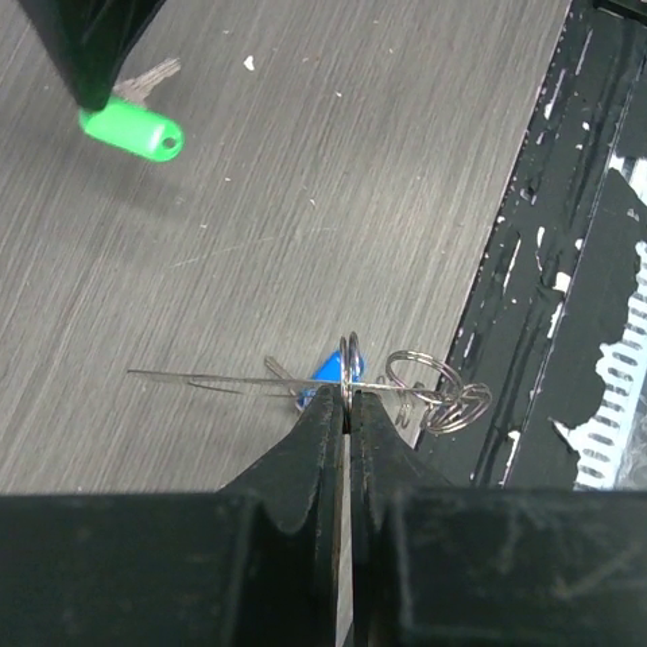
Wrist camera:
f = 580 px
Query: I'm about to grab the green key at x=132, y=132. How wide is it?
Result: 0.9 inches wide.
